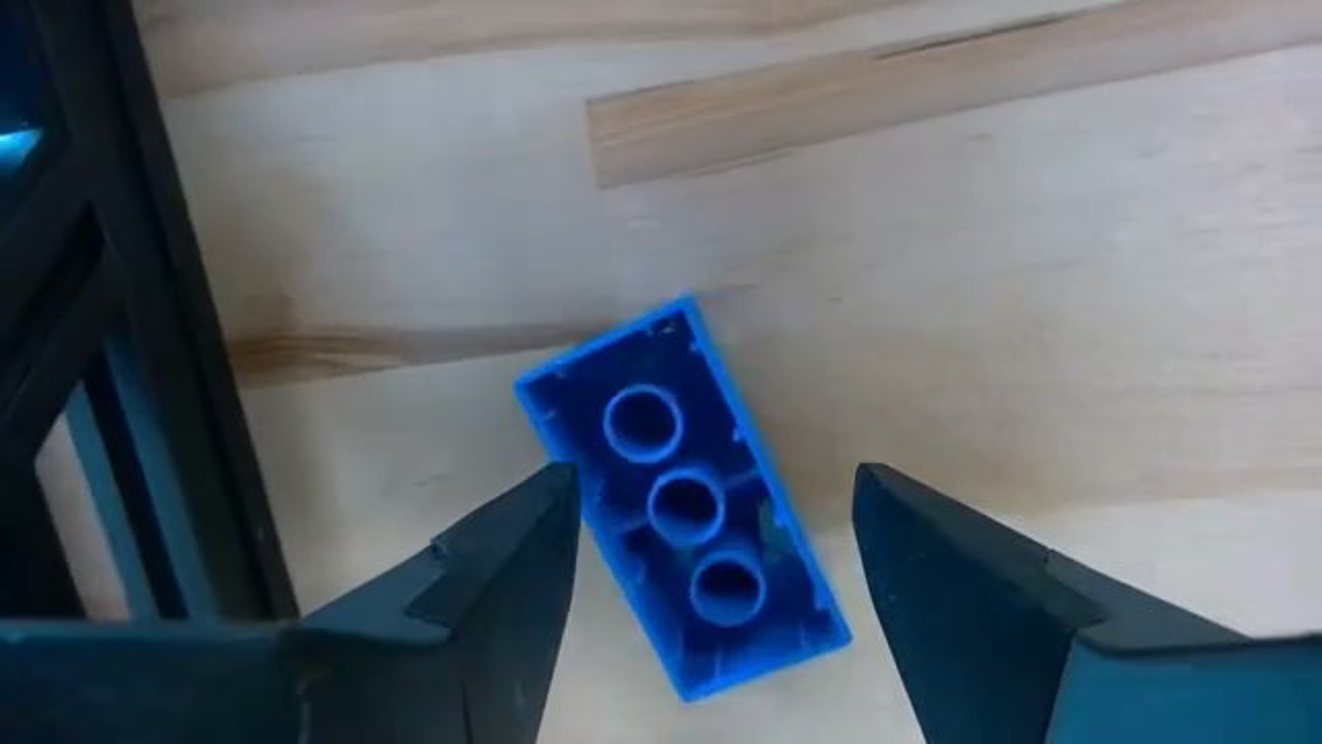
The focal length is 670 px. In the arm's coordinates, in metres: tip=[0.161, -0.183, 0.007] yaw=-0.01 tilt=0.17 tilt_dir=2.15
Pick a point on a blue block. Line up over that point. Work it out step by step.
Blue block: pixel (680, 497)
Spot straight below the gripper: (727, 487)
Error right in the picture ~ -0.008 m
Error up in the picture ~ -0.002 m
Picture right, in the arm's axes = (cos(yaw), sin(yaw)) = (cos(-0.01), sin(-0.01)) = (1.000, -0.010)
Picture up, in the arm's axes = (-sin(yaw), cos(yaw)) = (0.010, 1.000)
Move = error right * picture right + error up * picture up = -0.008 * (1.000, -0.010) + (-0.002) * (0.010, 1.000) = (-0.008, -0.002) m
Goal = tip + move = (0.161, -0.183) + (-0.008, -0.002) = (0.153, -0.185) m
Distance to move = sqrt((-0.008)**2 + (-0.002)**2) = 0.008 m
Already lined up (within 0.02 m)? 0.008 < 0.02, so yes
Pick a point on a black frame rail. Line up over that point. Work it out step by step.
Black frame rail: pixel (155, 311)
Spot straight below the gripper: (727, 487)
Error right in the picture ~ -0.107 m
Error up in the picture ~ 0.029 m
Picture right, in the arm's axes = (cos(yaw), sin(yaw)) = (cos(-0.01), sin(-0.01)) = (1.000, -0.010)
Picture up, in the arm's axes = (-sin(yaw), cos(yaw)) = (0.010, 1.000)
Move = error right * picture right + error up * picture up = -0.107 * (1.000, -0.010) + 0.029 * (0.010, 1.000) = (-0.107, 0.030) m
Goal = tip + move = (0.161, -0.183) + (-0.107, 0.030) = (0.054, -0.153) m
Distance to move = sqrt((-0.107)**2 + 0.030**2) = 0.111 m
Already lined up (within 0.02 m)? 0.111 >= 0.02, so no
